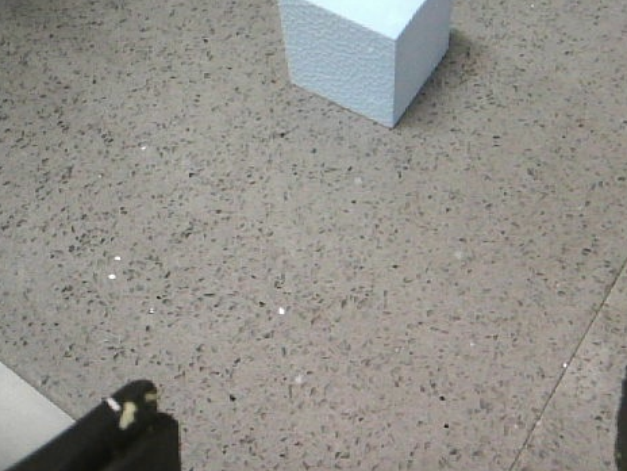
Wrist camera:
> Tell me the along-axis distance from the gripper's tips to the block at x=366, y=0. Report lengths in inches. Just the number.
7.8
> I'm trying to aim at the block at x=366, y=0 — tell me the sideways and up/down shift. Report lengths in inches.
left by 0.3; up by 2.7
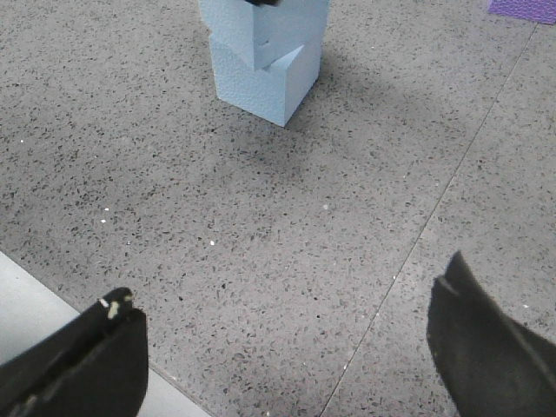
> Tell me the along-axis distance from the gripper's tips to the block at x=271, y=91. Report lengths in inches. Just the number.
7.9
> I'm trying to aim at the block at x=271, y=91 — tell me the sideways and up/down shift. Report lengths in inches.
left by 0.2; up by 1.5
